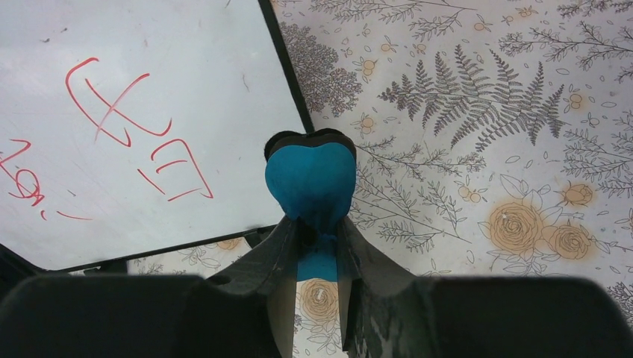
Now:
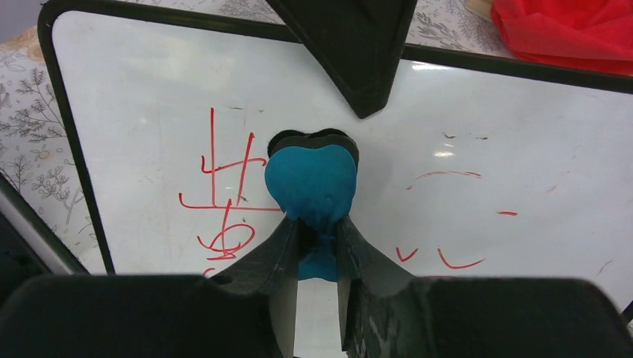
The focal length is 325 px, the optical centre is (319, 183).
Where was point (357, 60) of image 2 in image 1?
moved
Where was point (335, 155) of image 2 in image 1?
moved
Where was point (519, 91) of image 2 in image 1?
out of view
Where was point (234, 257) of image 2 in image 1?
[44, 200]
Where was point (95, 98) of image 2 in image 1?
out of view
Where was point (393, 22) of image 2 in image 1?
moved
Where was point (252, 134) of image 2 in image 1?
out of view
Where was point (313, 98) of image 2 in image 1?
out of view
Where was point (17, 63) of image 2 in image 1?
out of view
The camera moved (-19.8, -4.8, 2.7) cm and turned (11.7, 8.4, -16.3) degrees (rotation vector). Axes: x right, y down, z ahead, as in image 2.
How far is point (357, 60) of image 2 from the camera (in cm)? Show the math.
Same point in image 1: it moved, so can't triangulate
Depth ≈ 11.8 cm
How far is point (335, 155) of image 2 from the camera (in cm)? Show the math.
Same point in image 1: it moved, so can't triangulate
Depth ≈ 12.4 cm
